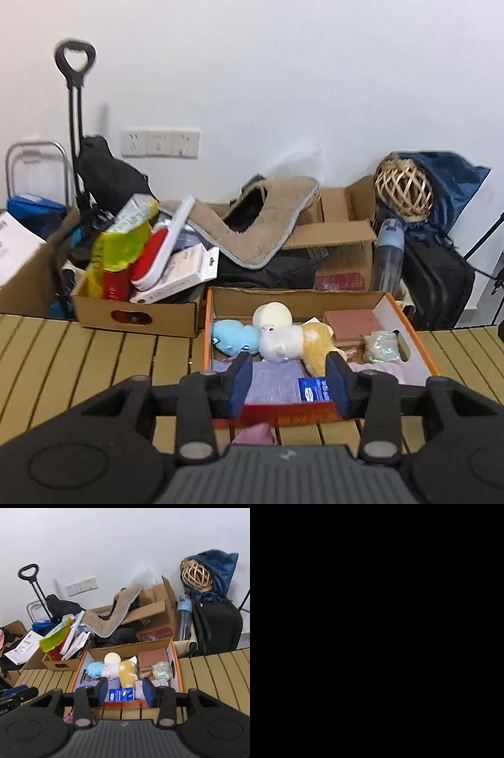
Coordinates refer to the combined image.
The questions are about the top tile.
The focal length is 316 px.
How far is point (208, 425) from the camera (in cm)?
7.0
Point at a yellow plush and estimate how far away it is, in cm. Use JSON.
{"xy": [318, 344], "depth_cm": 45.8}
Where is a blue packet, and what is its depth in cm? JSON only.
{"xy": [313, 389], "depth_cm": 40.0}
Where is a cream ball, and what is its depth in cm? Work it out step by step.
Pixel: (273, 315)
Opposite edges: (252, 317), (290, 312)
Size in the image = √((290 - 252)² + (317 - 312)²) = 38 px
Physical size ≈ 6.2 cm
Distance from the camera = focal length × physical size / size in the image = 316 × 6.2 / 38 = 51.6 cm
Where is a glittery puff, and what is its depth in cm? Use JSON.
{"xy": [382, 346], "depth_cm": 47.3}
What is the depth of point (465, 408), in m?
0.079
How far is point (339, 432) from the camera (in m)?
0.398
